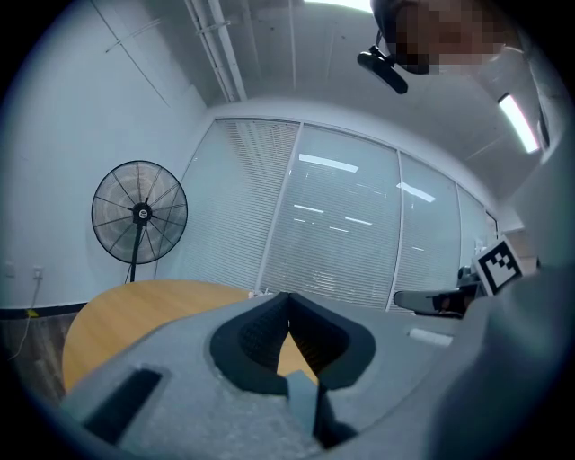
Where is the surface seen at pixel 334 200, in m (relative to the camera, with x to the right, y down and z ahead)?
(0.398, -0.215, 1.096)

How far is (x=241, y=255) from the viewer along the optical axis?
1033mm

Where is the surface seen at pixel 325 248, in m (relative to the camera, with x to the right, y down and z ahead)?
(0.299, 0.173, 1.029)

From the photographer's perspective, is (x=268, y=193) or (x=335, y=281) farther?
(x=268, y=193)

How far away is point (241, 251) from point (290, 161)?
35.28 inches

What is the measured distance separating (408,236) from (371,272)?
0.51 m

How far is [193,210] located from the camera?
1.12 m

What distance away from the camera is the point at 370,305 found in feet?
3.02

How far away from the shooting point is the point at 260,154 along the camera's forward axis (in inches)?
47.28

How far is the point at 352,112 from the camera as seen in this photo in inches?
50.45

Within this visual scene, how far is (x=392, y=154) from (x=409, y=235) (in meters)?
0.90

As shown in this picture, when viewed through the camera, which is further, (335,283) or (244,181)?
(244,181)

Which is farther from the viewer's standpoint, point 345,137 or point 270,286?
point 345,137

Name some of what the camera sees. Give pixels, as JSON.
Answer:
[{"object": "standing fan", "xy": [138, 213]}, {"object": "tabletop", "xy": [135, 309]}]

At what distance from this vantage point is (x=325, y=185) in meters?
1.12

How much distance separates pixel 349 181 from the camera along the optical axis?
112.4 cm

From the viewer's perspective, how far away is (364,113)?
1278mm

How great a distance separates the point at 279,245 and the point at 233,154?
40.17 inches
